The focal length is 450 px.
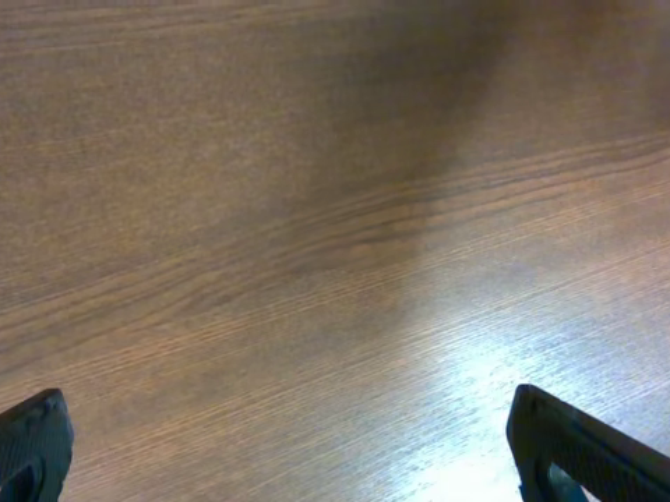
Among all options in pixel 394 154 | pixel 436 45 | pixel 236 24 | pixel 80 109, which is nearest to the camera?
pixel 80 109

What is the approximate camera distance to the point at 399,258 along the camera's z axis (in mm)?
318

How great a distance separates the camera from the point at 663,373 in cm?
40.0

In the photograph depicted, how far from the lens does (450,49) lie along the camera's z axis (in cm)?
35.6

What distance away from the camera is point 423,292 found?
0.322m

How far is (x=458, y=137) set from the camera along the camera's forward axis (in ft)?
1.144

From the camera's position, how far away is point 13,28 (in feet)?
0.789

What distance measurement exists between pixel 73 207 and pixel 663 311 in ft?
1.520

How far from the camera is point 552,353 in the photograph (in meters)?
0.358

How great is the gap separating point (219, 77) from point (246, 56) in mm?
24

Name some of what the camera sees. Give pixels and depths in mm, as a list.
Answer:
- brown wooden table (265, 209): 285 mm

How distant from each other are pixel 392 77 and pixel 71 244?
0.798 feet

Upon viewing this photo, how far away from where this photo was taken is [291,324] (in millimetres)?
283

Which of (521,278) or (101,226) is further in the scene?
(521,278)

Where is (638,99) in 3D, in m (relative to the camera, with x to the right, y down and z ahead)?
(0.271, -0.136, 0.428)

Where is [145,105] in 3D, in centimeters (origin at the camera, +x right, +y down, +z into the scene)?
(-11.4, -8.8, 26.4)

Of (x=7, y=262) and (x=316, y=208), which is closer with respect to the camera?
(x=7, y=262)

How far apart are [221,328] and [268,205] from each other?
0.082 meters
